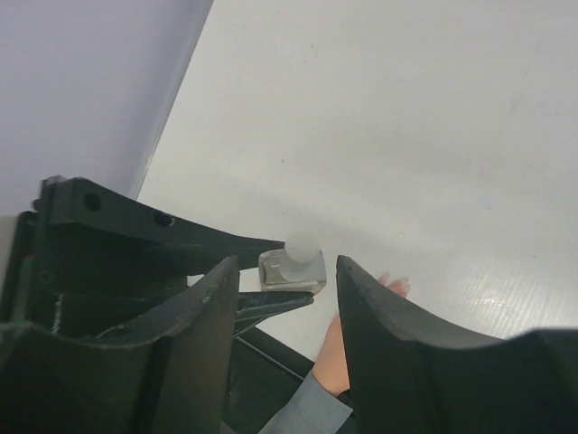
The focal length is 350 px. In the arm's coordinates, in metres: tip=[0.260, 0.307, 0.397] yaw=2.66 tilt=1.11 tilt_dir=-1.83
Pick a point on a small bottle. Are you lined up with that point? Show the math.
Small bottle: pixel (293, 267)
Where the gripper would land if lowered straight down: (314, 266)
Error right in the image: about -0.007 m
Error up in the image: about 0.000 m
Image right, in the arm's axes = (cos(yaw), sin(yaw)) = (cos(2.66), sin(2.66)) = (-0.886, 0.463)
Image up, in the arm's axes = (-sin(yaw), cos(yaw)) = (-0.463, -0.886)
Move = error right * image right + error up * image up = -0.007 * (-0.886, 0.463) + 0.000 * (-0.463, -0.886) = (0.006, -0.003) m
New position = tip + move = (0.260, 0.307) + (0.006, -0.003) = (0.266, 0.304) m
Length of the move = sqrt(0.006^2 + (-0.003)^2) = 0.007 m
Lined up (within 0.02 m)? 0.007 < 0.02, so yes
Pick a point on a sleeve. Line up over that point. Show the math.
Sleeve: pixel (312, 411)
Where the gripper would land if lowered straight down: (314, 266)
Error right in the image: about -0.120 m
Error up in the image: about -0.179 m
Image right, in the arm's axes = (cos(yaw), sin(yaw)) = (cos(2.66), sin(2.66)) = (-0.886, 0.463)
Image up, in the arm's axes = (-sin(yaw), cos(yaw)) = (-0.463, -0.886)
Move = error right * image right + error up * image up = -0.120 * (-0.886, 0.463) + (-0.179) * (-0.463, -0.886) = (0.189, 0.103) m
New position = tip + move = (0.260, 0.307) + (0.189, 0.103) = (0.449, 0.410) m
Length of the move = sqrt(0.189^2 + 0.103^2) = 0.215 m
Lined up before moving (within 0.02 m)? 0.215 >= 0.02, so no
